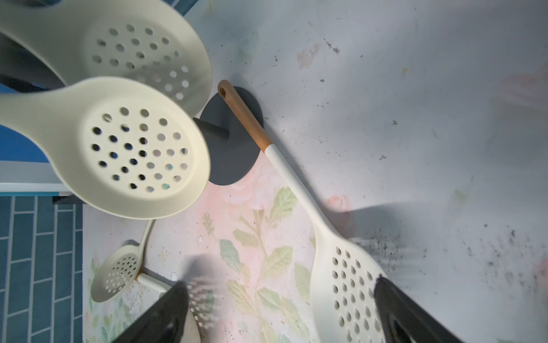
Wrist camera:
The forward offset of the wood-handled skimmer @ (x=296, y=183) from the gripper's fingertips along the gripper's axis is 13.0 centimeters.
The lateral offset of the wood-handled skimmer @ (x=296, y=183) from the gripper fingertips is 2.1 centimeters to the right.
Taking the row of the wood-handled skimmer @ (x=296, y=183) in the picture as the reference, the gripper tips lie below it.
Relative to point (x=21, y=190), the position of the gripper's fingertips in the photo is lower.
